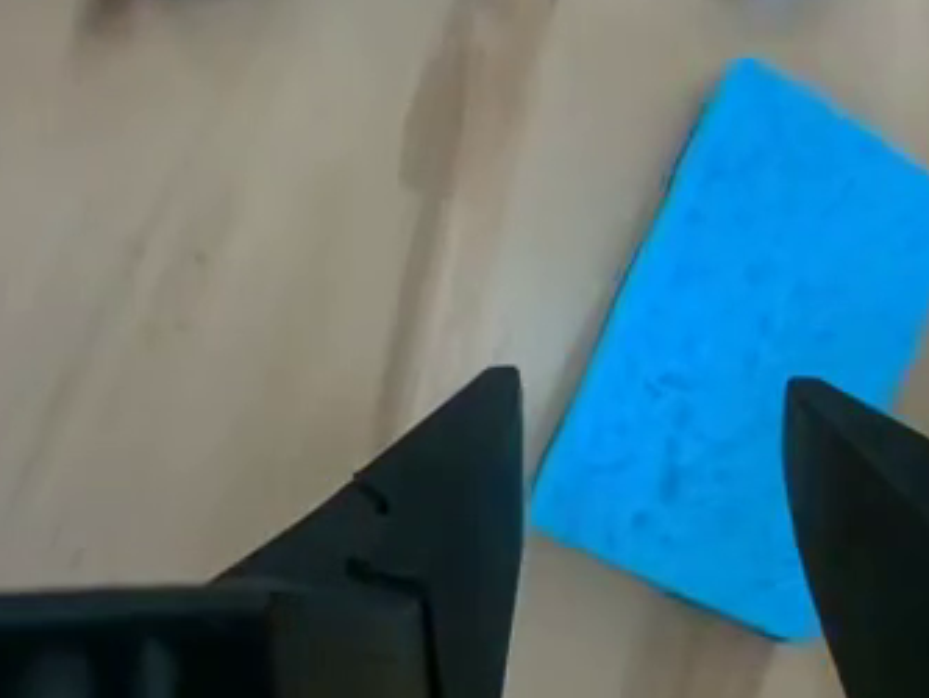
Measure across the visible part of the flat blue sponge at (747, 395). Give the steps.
Real size ≈ 10.9 cm
Edges: (663, 587), (864, 129)
Size in the image = √((864 - 663)² + (587 - 129)²) = 500 px
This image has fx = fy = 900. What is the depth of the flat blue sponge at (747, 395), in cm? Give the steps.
Depth = focal length × real size / size in the image = 900 × 10.9 / 500 = 19.6 cm
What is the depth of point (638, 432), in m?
0.18
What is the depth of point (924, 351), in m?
0.22
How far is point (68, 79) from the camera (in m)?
0.18
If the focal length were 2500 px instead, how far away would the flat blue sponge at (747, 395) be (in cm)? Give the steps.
Depth = focal length × real size / size in the image = 2500 × 10.9 / 500 = 54.5 cm
